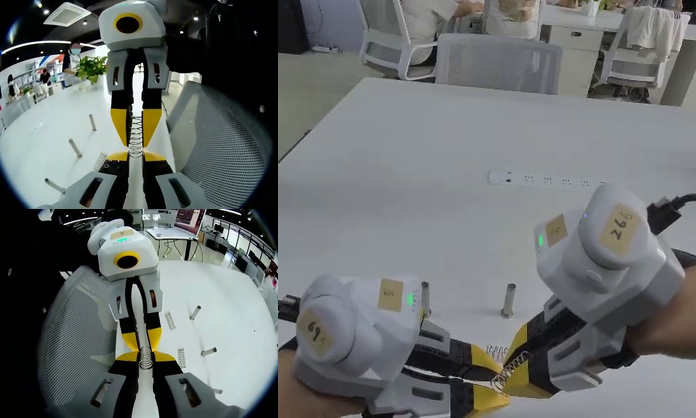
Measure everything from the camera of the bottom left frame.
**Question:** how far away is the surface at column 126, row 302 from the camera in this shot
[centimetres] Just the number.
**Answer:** 13.4

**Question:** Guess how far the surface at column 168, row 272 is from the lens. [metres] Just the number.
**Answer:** 0.381

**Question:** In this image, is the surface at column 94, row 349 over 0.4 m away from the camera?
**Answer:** Nope.

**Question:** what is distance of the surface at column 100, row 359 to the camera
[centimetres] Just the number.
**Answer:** 19.9

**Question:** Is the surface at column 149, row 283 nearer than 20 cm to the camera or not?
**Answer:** Yep.

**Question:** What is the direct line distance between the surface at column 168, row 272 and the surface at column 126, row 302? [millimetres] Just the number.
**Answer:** 330

